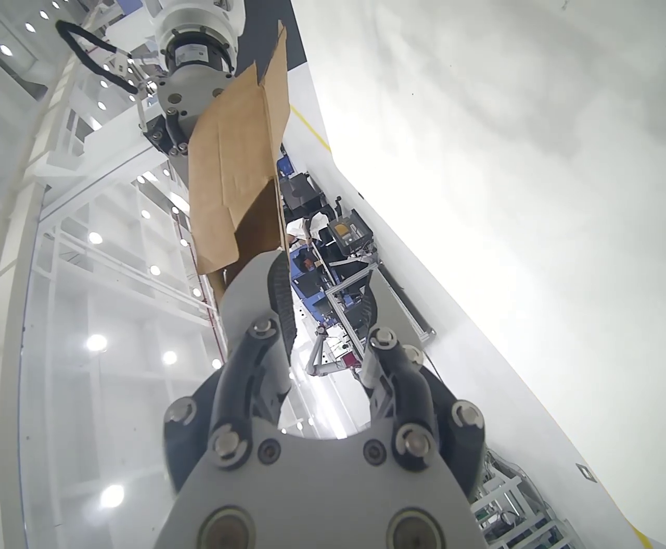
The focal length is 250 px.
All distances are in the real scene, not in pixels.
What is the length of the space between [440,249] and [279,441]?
458 millimetres

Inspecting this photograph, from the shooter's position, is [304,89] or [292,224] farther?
[292,224]

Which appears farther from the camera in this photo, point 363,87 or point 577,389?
point 363,87

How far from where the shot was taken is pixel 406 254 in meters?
2.447

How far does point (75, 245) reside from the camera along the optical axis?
4.418 meters

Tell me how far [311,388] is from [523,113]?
21.106ft

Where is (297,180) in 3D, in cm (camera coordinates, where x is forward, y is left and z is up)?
(445.3, 49.7, 175.1)

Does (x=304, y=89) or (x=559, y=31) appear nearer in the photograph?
(x=559, y=31)

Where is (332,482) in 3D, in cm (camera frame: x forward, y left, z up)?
(5.4, -0.2, -4.6)

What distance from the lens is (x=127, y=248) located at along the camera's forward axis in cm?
519.0

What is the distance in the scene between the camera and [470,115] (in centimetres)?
24.5

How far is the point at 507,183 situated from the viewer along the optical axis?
252 millimetres

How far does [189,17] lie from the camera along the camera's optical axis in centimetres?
20.4

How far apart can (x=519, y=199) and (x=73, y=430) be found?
17.895ft

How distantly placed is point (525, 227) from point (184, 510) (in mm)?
341

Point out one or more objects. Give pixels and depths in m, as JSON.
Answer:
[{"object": "carton", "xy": [234, 171], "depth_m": 0.159}]

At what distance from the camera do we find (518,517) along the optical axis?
2377mm

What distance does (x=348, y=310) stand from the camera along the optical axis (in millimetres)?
3688
